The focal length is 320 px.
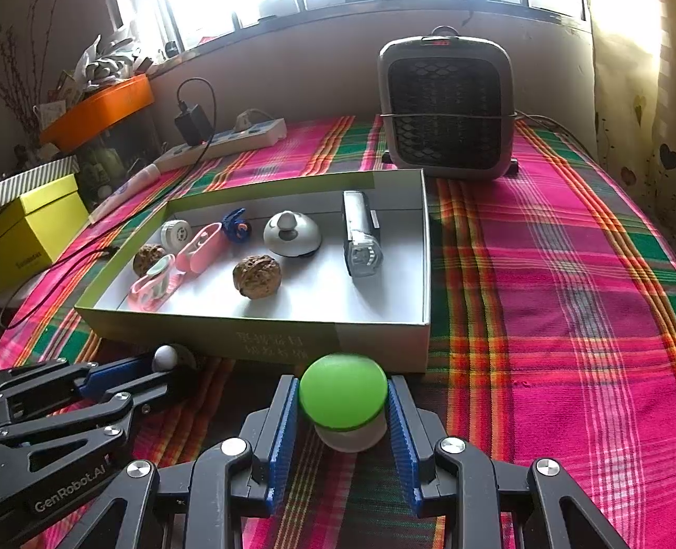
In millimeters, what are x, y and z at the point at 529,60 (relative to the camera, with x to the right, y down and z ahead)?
(343, -402, 414)

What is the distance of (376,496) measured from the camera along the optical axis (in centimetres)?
10.4

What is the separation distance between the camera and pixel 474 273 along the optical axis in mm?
184

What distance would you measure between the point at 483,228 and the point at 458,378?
0.126 meters

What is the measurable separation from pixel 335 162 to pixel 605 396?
335 mm

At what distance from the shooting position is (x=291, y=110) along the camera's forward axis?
57.1 centimetres

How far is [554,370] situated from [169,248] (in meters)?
0.294

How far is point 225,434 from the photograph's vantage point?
0.135m

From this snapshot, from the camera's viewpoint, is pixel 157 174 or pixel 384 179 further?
pixel 157 174

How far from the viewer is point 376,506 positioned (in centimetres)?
10.1

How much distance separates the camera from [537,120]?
0.418 meters

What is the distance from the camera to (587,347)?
5.11 inches

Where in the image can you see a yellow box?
(30, 231)

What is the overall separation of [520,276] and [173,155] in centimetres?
56.5

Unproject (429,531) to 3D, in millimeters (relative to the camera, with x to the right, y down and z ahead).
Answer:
(35, 95, 88)

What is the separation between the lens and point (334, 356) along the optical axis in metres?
0.123

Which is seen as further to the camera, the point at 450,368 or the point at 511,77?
the point at 511,77

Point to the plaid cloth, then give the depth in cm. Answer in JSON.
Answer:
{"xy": [577, 320], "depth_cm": 14.4}

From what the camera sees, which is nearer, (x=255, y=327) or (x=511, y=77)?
(x=255, y=327)
